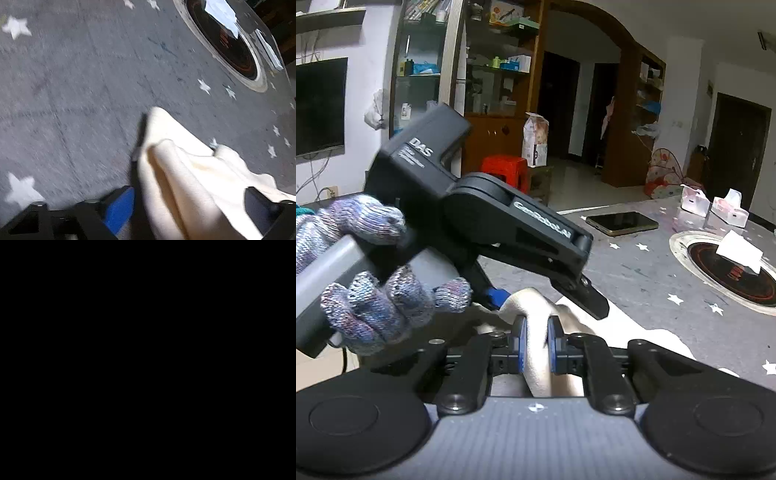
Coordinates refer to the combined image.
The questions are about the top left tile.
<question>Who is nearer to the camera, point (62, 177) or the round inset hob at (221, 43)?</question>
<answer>point (62, 177)</answer>
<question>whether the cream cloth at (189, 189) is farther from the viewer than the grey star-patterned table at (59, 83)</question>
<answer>no</answer>
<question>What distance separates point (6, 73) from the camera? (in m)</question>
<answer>0.151m</answer>
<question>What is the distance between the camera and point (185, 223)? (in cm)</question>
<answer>14.4cm</answer>
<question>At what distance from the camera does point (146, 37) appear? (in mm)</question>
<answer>281mm</answer>
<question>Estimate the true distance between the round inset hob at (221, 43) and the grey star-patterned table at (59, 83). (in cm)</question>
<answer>36.7cm</answer>
